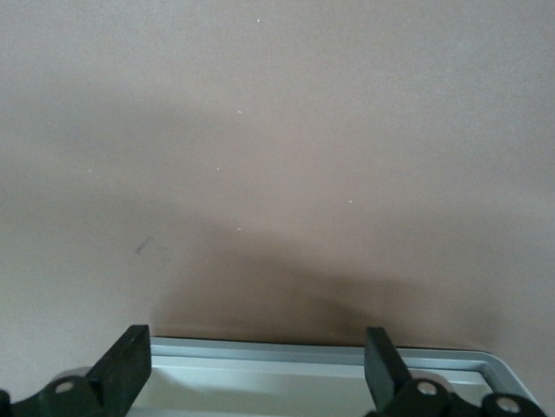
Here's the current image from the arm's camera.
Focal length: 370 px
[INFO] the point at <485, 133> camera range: 0.229 m
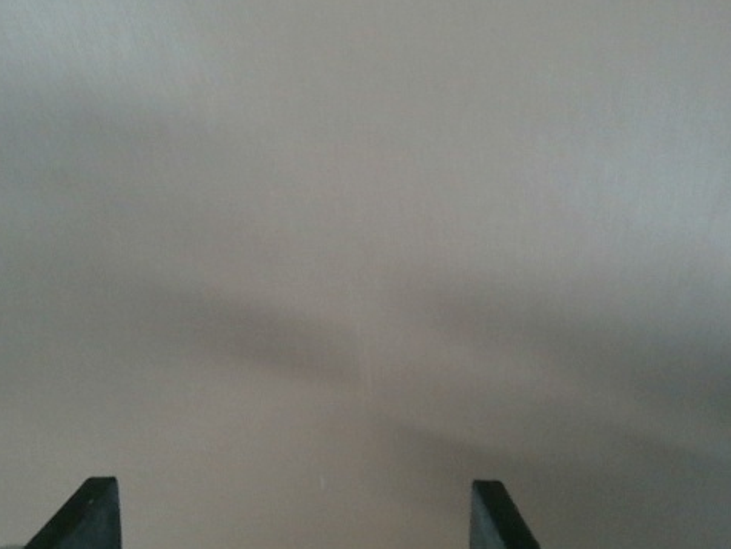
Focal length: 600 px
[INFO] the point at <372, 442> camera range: 0.286 m
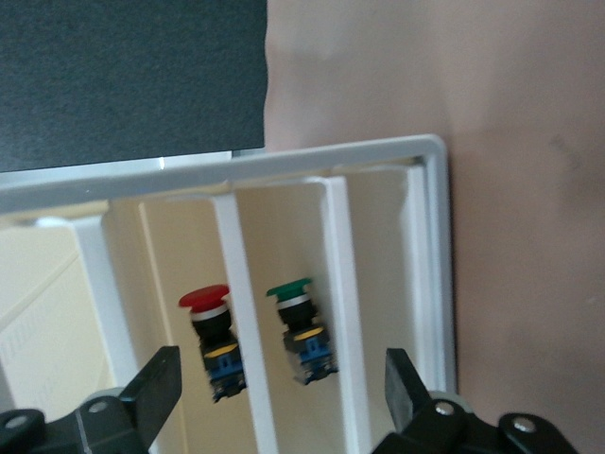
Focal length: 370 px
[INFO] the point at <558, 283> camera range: 0.197 m
